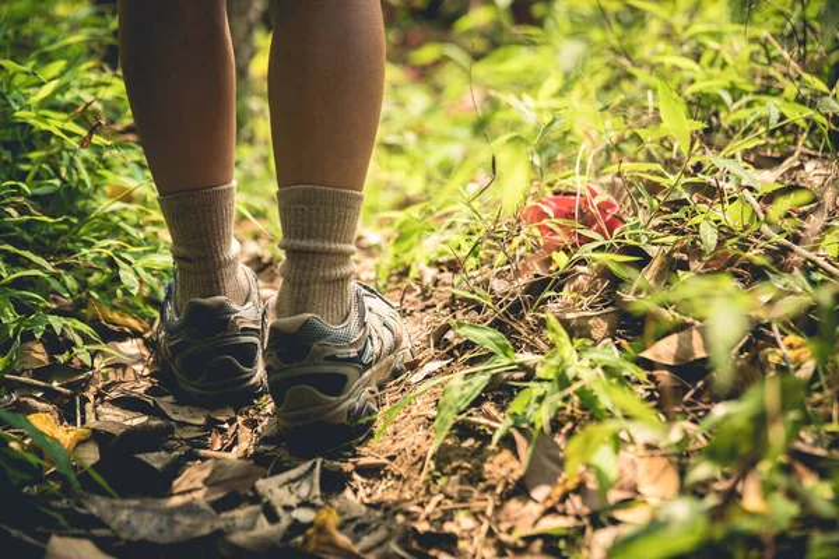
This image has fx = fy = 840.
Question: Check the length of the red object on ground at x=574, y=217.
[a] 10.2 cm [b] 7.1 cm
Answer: [a]

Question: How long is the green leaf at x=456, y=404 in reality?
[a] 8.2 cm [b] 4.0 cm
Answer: [a]

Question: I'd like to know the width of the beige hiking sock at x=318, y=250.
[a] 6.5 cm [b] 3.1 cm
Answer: [a]

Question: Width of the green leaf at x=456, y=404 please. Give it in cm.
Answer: 2.0 cm

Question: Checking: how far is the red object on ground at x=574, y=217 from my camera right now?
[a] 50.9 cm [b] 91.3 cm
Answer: [b]

